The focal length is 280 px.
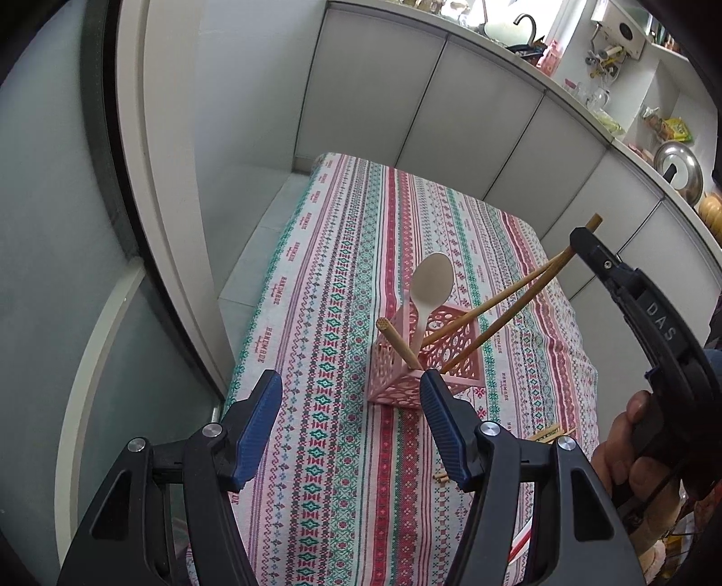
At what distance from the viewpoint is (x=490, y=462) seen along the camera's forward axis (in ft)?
0.195

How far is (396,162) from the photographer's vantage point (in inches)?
38.25

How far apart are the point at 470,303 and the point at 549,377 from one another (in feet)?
0.624

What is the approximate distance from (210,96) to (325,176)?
0.274 meters

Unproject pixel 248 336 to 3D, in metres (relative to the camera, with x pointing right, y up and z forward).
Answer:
(-0.111, -0.035, 0.280)

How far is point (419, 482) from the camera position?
0.777 ft

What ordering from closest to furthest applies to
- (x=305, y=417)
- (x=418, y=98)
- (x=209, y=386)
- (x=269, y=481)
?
(x=269, y=481) < (x=305, y=417) < (x=209, y=386) < (x=418, y=98)

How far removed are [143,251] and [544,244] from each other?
1468mm

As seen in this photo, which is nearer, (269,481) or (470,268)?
(269,481)

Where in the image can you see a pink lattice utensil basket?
[427, 356]

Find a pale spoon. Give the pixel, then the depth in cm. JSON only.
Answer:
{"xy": [431, 282], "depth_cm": 21.4}

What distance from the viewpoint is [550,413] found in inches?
12.69

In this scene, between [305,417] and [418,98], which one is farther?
[418,98]

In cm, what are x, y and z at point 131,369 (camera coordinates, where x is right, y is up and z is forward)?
(-18.8, -5.5, 17.5)

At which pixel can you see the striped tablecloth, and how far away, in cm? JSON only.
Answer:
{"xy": [343, 235], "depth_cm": 41.6}

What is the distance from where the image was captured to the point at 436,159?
93.2 centimetres

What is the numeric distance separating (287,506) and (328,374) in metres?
0.143

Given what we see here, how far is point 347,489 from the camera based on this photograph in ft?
0.717

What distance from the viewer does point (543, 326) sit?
42.6 centimetres

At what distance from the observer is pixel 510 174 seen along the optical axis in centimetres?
90.8
